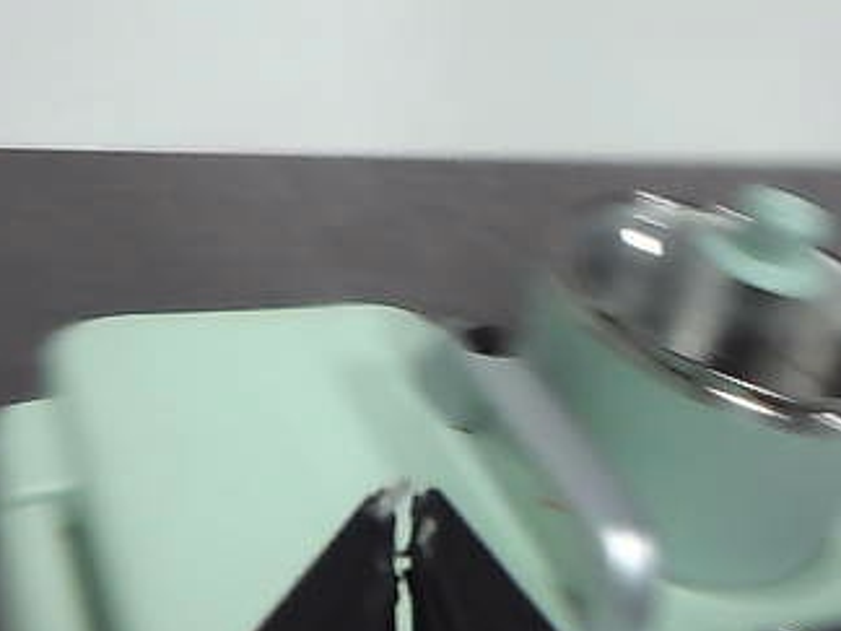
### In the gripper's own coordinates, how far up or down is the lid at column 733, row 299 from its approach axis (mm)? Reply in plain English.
The gripper's vertical error to the lid at column 733, row 299, expressed in its own frame, is 113 mm down.

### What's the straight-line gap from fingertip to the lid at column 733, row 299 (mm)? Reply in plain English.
The lid at column 733, row 299 lies roughly 371 mm from the fingertips.

